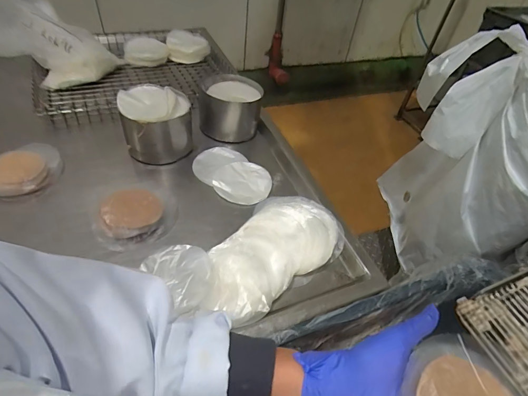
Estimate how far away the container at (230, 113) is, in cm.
79.0
